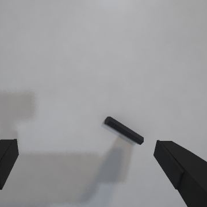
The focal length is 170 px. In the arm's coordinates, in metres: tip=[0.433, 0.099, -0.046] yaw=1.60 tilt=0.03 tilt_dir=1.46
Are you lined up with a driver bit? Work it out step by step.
Driver bit: at (124, 130)
Going straight down, the gripper lands at: (83, 119)
Error right in the picture ≈ 0.040 m
Error up in the picture ≈ -0.008 m
Picture right, in the arm's axes = (cos(yaw), sin(yaw)) = (cos(1.60), sin(1.60)) = (-0.029, 1.000)
Picture up, in the arm's axes = (-sin(yaw), cos(yaw)) = (-1.000, -0.029)
Move = error right × picture right + error up × picture up = 0.040 × (-0.029, 1.000) + (-0.008) × (-1.000, -0.029) = (0.007, 0.040) m
Target = tip + move = (0.433, 0.099) + (0.007, 0.040) = (0.440, 0.139) m
Length of the move = √(0.007² + 0.040²) = 0.041 m
Lined up (within 0.02 m)? 0.041 ≥ 0.02, so no
